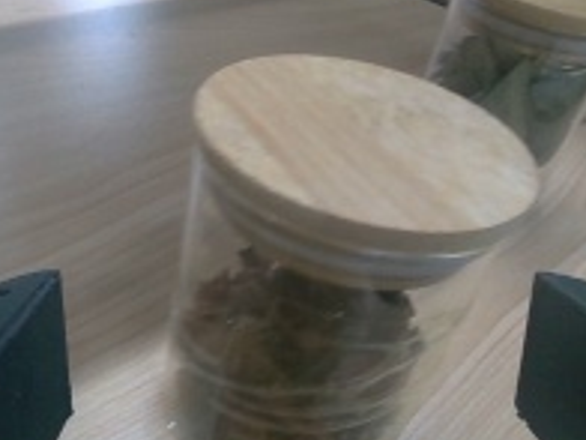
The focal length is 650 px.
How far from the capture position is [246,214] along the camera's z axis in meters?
0.11

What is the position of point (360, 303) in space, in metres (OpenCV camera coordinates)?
(0.012, 0.015, 0.115)

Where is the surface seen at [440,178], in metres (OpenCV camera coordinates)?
(0.026, -0.007, 0.120)

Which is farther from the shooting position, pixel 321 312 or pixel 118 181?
pixel 118 181

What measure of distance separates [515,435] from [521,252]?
0.309 feet

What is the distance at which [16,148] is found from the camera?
0.25 m

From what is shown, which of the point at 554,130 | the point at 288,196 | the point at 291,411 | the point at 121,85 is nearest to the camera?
the point at 288,196

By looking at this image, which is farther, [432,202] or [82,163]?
[82,163]

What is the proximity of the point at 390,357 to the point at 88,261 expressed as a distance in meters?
0.12

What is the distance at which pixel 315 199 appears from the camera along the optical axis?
0.10m

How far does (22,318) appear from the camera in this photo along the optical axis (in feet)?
0.26

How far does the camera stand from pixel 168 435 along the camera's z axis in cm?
16.3

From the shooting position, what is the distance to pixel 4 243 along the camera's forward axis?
208 millimetres

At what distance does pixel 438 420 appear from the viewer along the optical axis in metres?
0.19

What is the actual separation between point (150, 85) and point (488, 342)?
198 millimetres

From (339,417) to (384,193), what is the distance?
0.05 meters

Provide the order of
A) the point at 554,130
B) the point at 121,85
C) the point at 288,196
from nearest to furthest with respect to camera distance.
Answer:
the point at 288,196
the point at 554,130
the point at 121,85

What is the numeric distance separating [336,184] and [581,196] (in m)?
0.24

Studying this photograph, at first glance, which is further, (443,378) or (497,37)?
(497,37)

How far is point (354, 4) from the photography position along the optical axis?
1.558ft

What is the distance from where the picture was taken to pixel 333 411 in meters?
0.13

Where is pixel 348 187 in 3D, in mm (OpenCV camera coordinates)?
(9, -5, 111)
